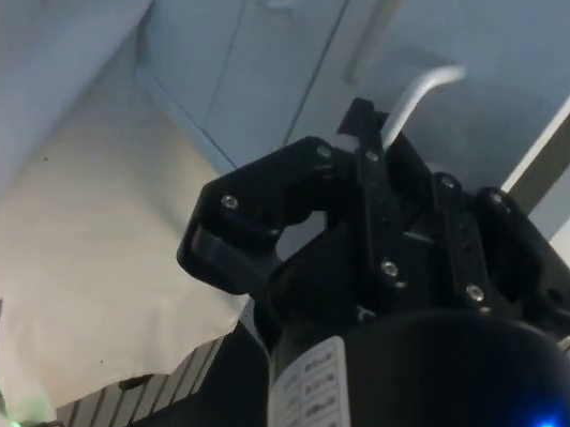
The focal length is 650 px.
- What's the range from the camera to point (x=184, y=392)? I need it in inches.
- 44.4 in
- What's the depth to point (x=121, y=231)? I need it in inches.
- 26.9 in
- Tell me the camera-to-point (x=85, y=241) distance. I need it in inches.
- 25.9 in
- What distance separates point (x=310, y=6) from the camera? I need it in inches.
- 15.3 in
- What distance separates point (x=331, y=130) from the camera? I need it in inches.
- 15.7 in
